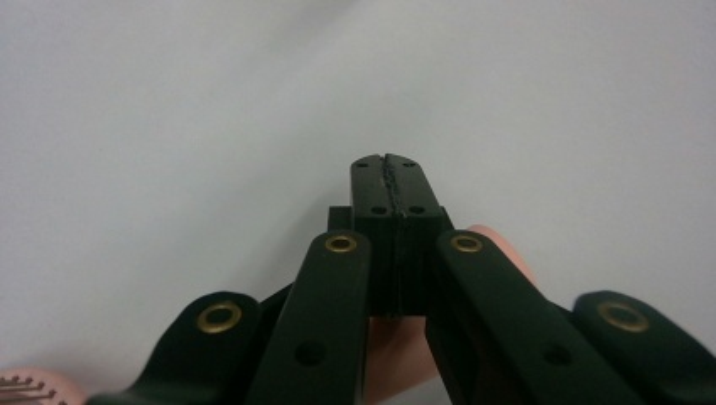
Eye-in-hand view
Operator: Tell me the distance from the camera to the point at (520, 31). (Unit: millimetres) Tell me briefly.
Robot: It's roughly 150 mm from the lens.
Operator: Next, the distance between the point at (198, 68) and the point at (568, 201). (Unit: millimetres) Tell me briefly.
Robot: About 146 mm apart.
Operator: How far is the point at (492, 166) to the point at (78, 270) (millimetres)? Tell me briefly.
Robot: approx 140 mm
Operator: Which sits closer to the camera, the point at (568, 201) or the point at (198, 68), in this frame? Tell me briefly.
Robot: Closer: the point at (568, 201)
Operator: depth from camera for the point at (380, 127)
(Unit: millimetres) Tell me briefly.
Robot: The camera is 134 mm from the point at (380, 127).
Operator: Work out how far the point at (387, 139) is from the camera's viewpoint. (Unit: millimetres) Tell me briefly.
Robot: Depth: 132 mm.
Operator: Would you say the point at (78, 270) lies more than 200 mm from where the camera is? Answer yes or no.
Robot: no
